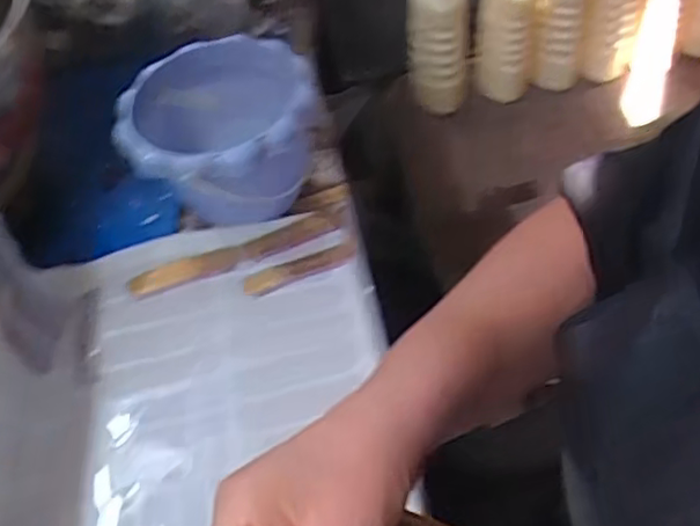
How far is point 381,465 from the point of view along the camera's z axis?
292 millimetres

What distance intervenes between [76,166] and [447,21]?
56.9cm

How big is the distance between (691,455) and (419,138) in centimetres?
86.8

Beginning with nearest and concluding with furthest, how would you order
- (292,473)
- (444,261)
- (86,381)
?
(292,473) → (86,381) → (444,261)

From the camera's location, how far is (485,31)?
3.422ft

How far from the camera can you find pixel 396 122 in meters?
1.18

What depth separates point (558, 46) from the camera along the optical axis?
1.07 m

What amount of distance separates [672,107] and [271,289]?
77.4 cm

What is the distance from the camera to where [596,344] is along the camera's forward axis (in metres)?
0.34

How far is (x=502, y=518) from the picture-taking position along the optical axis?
1.478 feet

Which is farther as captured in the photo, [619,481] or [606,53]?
[606,53]

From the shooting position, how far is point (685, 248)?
0.30m

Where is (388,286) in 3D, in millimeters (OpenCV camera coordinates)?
(60, 37, 1143)

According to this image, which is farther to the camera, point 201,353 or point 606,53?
point 606,53

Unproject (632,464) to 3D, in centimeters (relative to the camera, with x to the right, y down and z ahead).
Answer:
(11.4, 8.1, 29.5)

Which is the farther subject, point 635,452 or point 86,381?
point 86,381

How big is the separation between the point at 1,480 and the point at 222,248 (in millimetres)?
238

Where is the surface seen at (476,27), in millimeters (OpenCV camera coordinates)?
(183, -341, 1056)

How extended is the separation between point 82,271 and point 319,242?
0.20 m

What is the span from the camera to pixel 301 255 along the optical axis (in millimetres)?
607

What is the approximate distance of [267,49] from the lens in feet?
2.01

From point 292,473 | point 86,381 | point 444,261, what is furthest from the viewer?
point 444,261

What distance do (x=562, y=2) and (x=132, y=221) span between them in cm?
70.3
